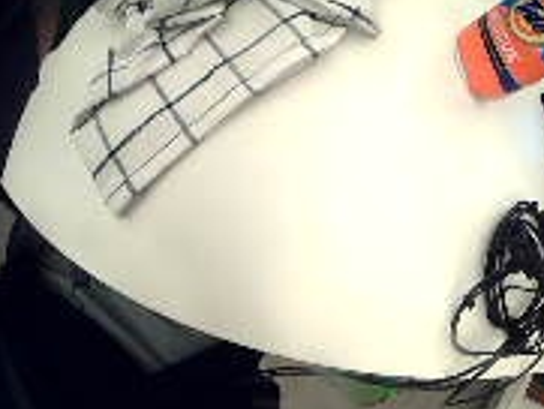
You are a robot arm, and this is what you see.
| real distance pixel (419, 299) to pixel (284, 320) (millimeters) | 117 |
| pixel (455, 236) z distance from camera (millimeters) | 161 |
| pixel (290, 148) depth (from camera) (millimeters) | 169 |
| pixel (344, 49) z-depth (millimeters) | 184 |
